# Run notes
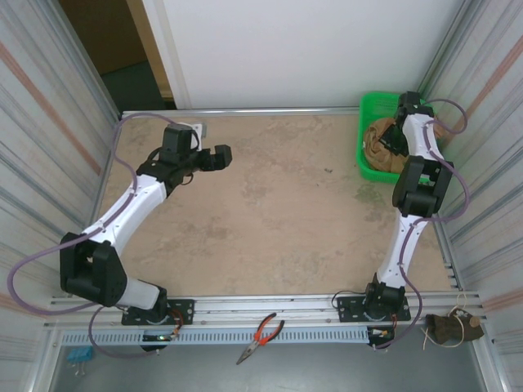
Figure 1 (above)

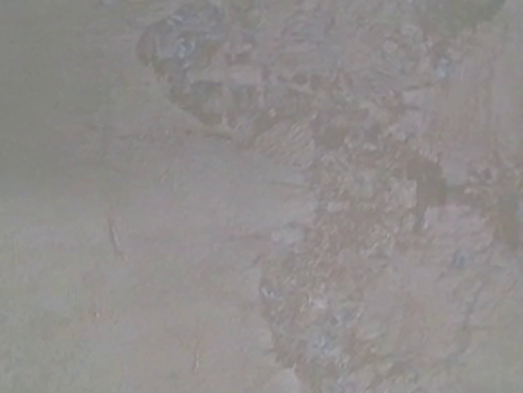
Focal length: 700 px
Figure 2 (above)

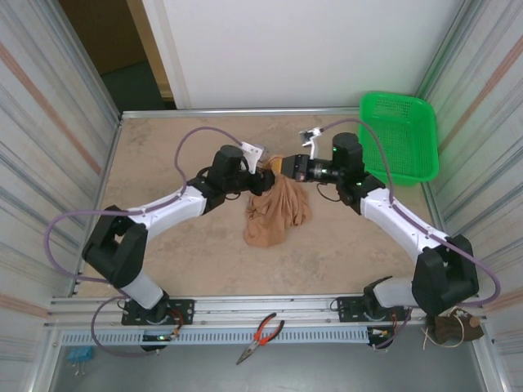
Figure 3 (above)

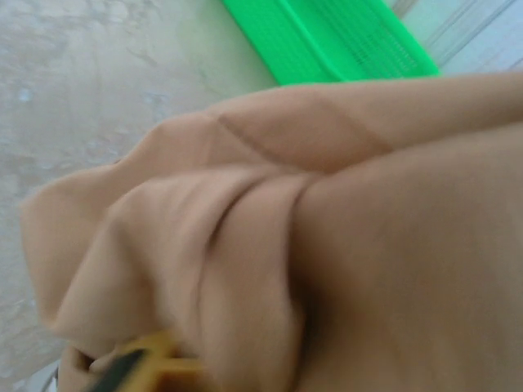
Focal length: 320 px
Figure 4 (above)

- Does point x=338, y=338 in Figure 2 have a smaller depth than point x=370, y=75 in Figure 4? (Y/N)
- Y.
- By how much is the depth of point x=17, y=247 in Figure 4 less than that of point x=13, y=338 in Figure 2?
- 0.065 m.
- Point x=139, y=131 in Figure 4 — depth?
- About 0.308 m.
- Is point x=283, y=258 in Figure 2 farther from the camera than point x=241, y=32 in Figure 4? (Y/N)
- N.
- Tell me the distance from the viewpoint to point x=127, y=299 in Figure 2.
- About 0.301 m.
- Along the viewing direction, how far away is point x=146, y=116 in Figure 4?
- About 0.320 m.
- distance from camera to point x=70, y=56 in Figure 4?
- About 0.315 m.
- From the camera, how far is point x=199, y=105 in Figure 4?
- About 0.361 m.
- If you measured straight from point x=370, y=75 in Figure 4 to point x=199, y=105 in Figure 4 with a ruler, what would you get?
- About 0.337 m.
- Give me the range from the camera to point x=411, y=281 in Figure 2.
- About 0.347 m.
